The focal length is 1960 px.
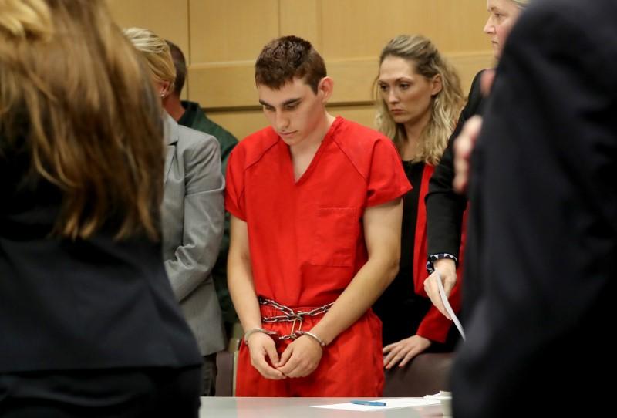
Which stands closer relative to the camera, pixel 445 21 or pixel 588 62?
pixel 588 62

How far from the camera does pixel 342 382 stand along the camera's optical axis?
5.44 meters

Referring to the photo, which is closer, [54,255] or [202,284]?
[54,255]

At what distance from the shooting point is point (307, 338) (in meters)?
5.39

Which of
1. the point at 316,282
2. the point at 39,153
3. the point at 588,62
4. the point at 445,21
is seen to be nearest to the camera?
the point at 588,62

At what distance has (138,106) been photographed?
2.54 metres

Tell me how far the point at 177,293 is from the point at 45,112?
3.67 m

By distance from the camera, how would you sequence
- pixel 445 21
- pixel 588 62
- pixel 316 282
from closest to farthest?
pixel 588 62, pixel 316 282, pixel 445 21

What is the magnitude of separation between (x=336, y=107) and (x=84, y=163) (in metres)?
5.85

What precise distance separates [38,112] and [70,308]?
0.24 meters

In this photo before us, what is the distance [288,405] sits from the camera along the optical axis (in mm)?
4566

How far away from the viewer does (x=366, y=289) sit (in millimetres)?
5520

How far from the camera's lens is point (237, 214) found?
6.04 metres

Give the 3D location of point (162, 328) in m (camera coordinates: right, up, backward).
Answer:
(-0.18, -0.15, -2.45)

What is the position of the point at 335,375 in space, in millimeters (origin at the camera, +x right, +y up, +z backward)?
(76, -465, -5457)

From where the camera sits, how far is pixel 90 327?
2.37m

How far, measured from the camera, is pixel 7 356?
2312 millimetres

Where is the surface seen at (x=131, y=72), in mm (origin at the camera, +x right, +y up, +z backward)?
(-228, 176, -2527)

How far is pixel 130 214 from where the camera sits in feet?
8.11

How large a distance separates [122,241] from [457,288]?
344cm

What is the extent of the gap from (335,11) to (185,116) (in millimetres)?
930

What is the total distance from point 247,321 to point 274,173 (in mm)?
491

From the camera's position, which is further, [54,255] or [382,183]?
[382,183]
